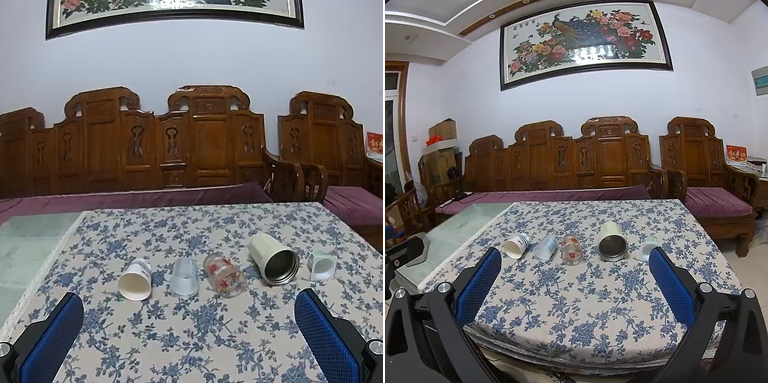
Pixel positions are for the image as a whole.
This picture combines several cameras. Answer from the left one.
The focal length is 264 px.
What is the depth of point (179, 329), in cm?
46.0
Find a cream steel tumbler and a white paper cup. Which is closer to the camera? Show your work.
Cream steel tumbler: at (274, 257), depth ≈ 57.9 cm
White paper cup: at (136, 279), depth ≈ 52.3 cm
Compare the depths: 52.3 < 57.9
Answer: white paper cup
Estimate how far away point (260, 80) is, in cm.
152.1
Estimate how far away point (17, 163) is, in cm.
159.1
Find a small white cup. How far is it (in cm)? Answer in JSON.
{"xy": [322, 264], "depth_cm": 55.9}
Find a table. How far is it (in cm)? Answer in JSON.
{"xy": [15, 253], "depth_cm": 70.9}
